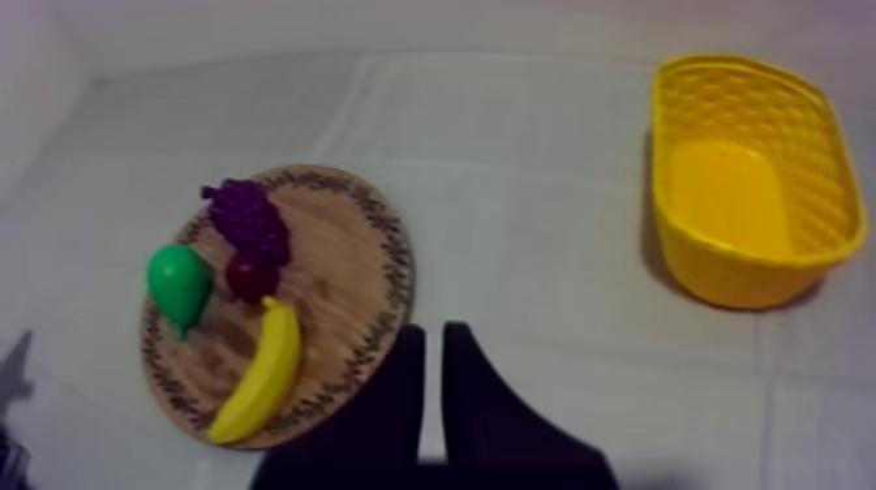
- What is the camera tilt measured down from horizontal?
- 56 degrees
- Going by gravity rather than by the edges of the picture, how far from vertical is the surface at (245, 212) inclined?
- 72 degrees
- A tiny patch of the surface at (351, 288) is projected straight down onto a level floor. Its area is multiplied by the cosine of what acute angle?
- 9 degrees
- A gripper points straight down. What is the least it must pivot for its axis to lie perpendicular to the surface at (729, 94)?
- 79 degrees
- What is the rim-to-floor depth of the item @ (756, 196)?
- 100 millimetres
